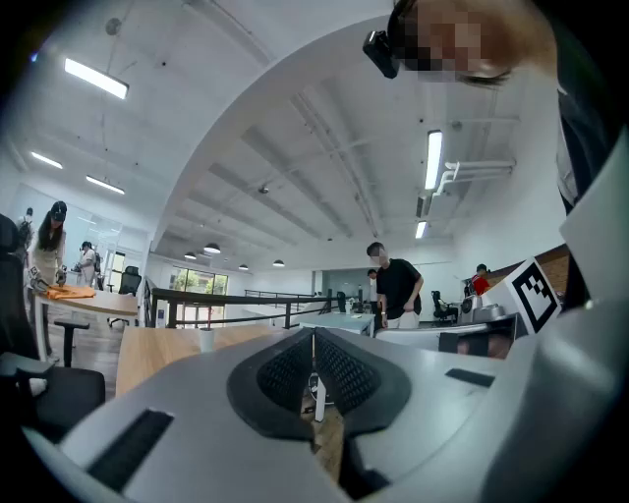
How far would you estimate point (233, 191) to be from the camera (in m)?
3.919

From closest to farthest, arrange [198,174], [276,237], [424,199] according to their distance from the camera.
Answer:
[198,174] → [424,199] → [276,237]

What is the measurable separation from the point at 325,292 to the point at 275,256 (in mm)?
3399

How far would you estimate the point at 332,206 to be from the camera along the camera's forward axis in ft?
15.313

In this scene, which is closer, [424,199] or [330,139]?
[330,139]

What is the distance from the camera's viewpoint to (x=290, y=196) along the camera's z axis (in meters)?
4.321

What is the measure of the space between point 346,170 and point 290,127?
131.9 cm

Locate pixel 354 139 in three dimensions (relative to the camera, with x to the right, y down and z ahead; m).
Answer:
(0.699, -1.976, 2.212)

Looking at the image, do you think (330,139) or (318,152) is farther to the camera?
(318,152)

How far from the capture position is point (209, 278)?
6765mm

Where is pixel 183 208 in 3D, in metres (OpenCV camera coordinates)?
(-4.772, -1.573, 4.262)

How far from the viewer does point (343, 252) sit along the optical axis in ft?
22.160

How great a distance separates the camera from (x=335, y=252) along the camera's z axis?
22.674ft

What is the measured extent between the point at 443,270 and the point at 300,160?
20.216 ft

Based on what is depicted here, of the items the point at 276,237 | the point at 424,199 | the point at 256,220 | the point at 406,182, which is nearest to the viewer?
the point at 424,199

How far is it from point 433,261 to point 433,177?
4.304 meters

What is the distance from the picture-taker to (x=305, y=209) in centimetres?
501.7

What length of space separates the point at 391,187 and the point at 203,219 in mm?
6620

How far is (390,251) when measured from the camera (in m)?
5.763

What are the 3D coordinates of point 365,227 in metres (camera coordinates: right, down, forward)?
(2.091, -1.015, 5.928)

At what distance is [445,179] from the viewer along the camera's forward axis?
1.848 meters

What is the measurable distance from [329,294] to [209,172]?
6.352 m
